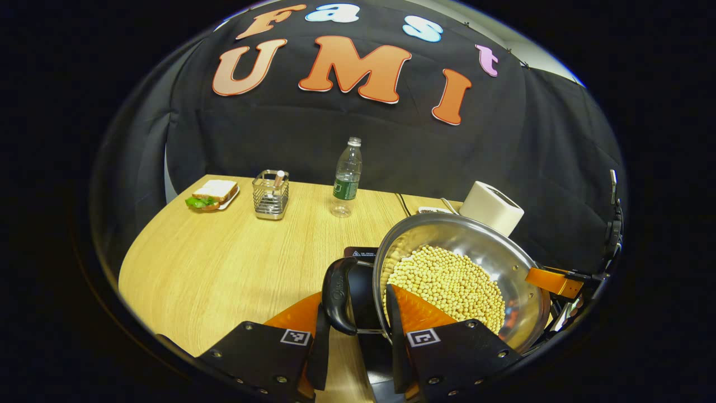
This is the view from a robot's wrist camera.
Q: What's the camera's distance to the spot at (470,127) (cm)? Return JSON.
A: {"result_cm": 56.7}
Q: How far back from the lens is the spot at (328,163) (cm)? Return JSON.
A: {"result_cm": 68.1}
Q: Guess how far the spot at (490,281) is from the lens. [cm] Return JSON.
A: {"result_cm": 20.4}
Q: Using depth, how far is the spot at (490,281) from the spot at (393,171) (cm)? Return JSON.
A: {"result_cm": 57.5}
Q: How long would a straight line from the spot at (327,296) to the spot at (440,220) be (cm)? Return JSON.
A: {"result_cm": 19.9}
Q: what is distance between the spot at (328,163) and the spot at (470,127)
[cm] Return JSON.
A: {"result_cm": 62.3}
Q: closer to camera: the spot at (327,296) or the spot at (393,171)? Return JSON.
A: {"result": "spot at (327,296)"}
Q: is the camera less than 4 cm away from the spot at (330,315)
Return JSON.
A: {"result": false}
